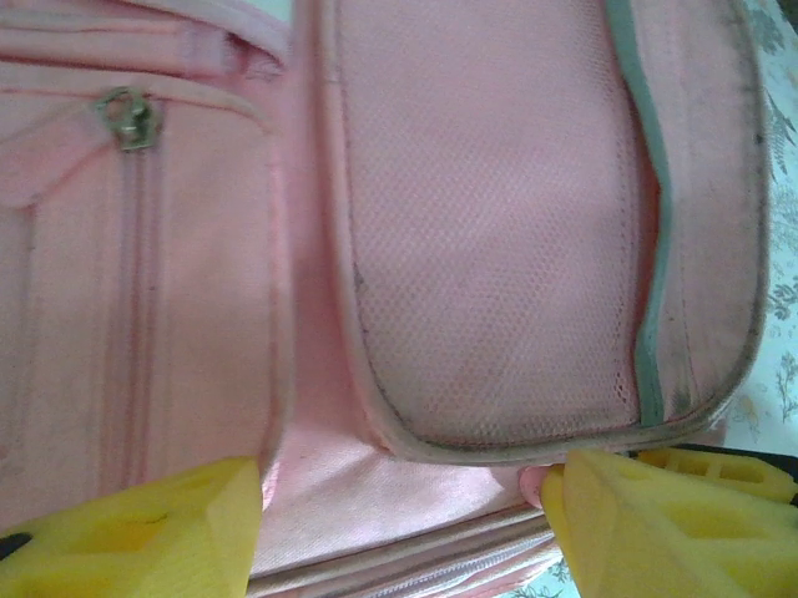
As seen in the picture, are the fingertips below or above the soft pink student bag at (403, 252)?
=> below
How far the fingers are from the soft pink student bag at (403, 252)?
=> 0.054 m
